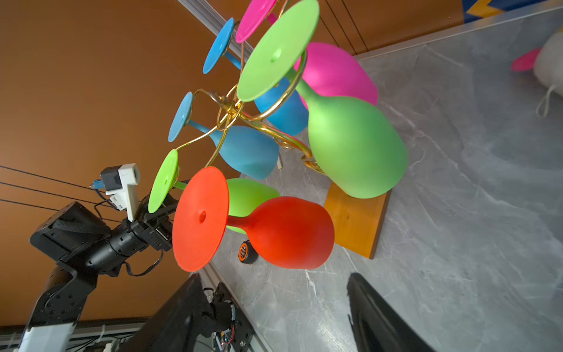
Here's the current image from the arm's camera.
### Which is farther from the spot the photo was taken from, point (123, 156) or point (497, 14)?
point (123, 156)

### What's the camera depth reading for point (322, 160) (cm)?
19.2

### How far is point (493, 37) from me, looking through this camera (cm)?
34.3

